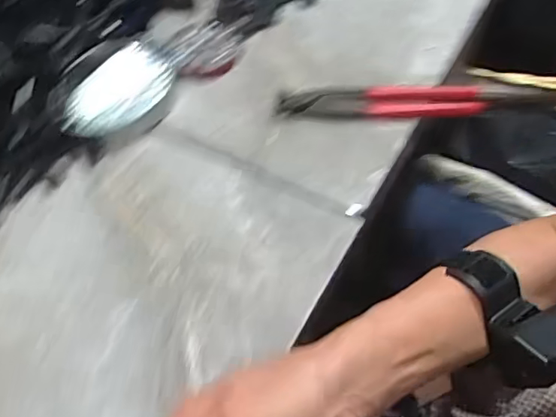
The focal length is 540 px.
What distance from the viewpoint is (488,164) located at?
71.2cm

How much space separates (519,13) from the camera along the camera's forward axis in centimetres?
85.5

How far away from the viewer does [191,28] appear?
1.982 feet

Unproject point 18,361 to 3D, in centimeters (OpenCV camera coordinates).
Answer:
(-19.0, 11.1, 39.6)

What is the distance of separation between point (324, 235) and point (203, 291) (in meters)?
0.112

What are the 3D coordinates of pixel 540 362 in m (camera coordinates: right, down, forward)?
(0.147, 0.086, 0.303)

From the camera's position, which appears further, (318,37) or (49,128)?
(318,37)

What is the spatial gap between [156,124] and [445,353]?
13.83 inches

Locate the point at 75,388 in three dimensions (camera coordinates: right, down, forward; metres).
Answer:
(-0.144, 0.128, 0.386)

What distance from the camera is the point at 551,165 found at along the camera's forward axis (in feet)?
2.245

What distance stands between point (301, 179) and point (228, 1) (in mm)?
273

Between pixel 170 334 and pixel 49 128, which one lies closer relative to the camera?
pixel 170 334

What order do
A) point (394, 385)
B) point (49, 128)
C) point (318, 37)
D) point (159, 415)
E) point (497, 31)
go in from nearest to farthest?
point (394, 385) < point (159, 415) < point (49, 128) < point (318, 37) < point (497, 31)

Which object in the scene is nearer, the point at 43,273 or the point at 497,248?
the point at 497,248

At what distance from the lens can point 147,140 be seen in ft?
1.713

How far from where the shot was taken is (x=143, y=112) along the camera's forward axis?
1.784ft

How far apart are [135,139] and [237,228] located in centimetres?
14.7

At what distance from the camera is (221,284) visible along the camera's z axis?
434 mm

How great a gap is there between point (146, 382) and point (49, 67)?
33.5cm

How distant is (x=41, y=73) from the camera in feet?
1.753

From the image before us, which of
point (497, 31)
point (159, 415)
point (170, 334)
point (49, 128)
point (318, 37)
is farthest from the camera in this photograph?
point (497, 31)

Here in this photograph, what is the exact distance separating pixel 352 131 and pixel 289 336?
213mm

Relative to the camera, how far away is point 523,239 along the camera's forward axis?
1.243ft
